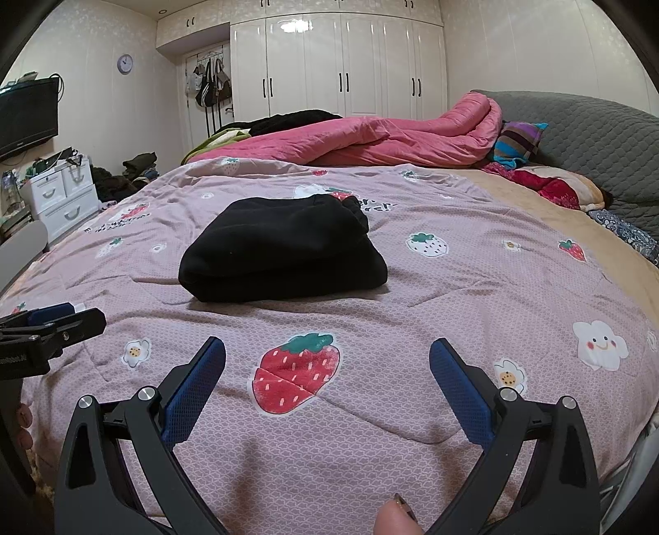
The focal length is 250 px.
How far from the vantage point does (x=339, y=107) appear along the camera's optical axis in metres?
2.24

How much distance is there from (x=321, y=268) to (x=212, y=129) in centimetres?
343.4

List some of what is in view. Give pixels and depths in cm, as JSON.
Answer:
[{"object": "bed", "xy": [453, 288], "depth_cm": 23.4}, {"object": "folded garment", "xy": [284, 249], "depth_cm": 21.2}]

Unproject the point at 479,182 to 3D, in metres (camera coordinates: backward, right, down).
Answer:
(-0.764, 0.554, -0.320)

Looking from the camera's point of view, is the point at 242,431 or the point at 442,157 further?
the point at 442,157

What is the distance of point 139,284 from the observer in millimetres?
273

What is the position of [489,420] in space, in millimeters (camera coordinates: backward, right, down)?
(-55, 49, 46)

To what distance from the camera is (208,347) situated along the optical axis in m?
0.10

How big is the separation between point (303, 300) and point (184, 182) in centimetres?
68.6

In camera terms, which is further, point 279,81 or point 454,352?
point 279,81

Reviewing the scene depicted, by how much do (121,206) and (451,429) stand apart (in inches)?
38.15

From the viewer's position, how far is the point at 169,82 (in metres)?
2.08

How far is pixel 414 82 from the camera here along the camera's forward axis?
206.3cm

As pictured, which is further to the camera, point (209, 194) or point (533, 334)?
point (209, 194)

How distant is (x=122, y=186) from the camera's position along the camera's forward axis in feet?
4.42

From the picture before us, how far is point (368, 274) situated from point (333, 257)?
0.128ft

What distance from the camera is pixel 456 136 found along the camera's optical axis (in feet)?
3.61

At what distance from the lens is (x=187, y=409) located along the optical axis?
67 millimetres
